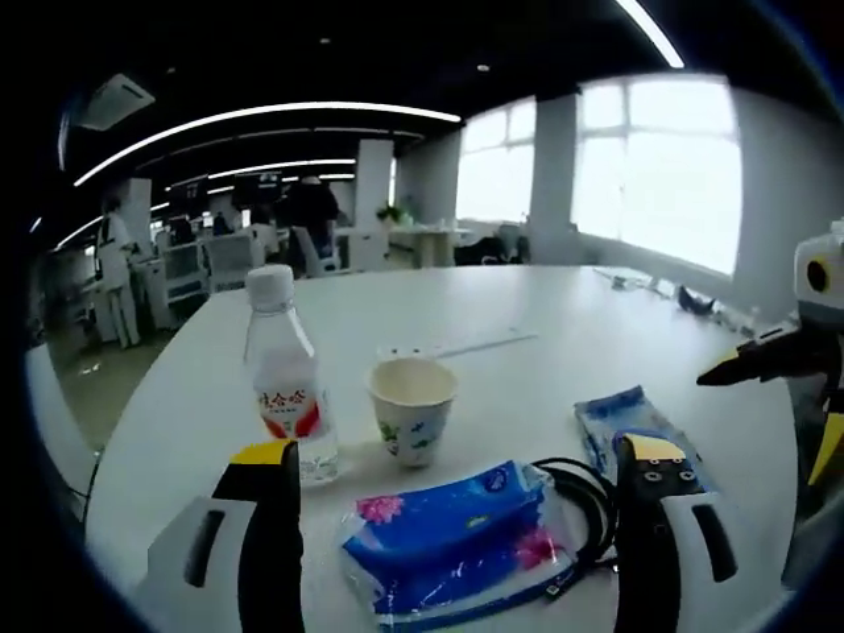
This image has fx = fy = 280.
At what distance from the camera does the blue flowered packet near (435, 557) appear, in millimetres? Leave out the unit.
Answer: 125
Hey, how wide's the white paper cup near (412, 389), in millimetres? Leave out the unit.
Answer: 59
Find the depth of the white paper cup near (412, 389). I need it in millimetres. Leave out the unit.
Answer: 246
